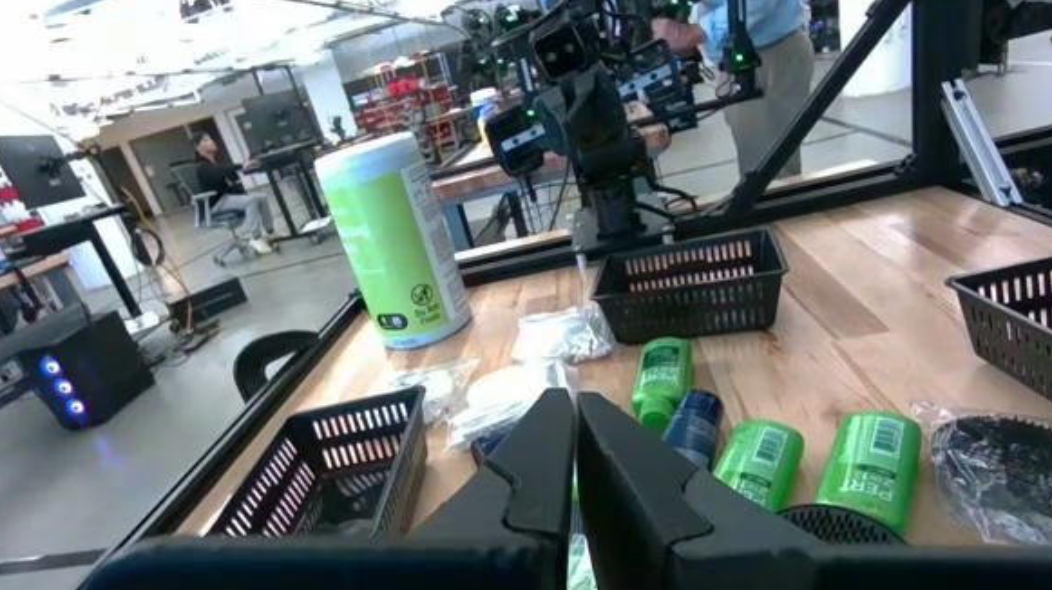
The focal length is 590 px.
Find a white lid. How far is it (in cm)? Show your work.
Pixel: (368, 158)
Edge pixels: (317, 175), (417, 146)
Apparent size = √((417 − 317)² + (175 − 146)²) = 104 px
Real size ≈ 10.3 cm
Distance = focal length × real size / apparent size = 590 × 10.3 / 104 = 58.4 cm
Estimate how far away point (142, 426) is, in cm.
306.7
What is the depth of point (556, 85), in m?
0.56
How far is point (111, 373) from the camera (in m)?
3.38
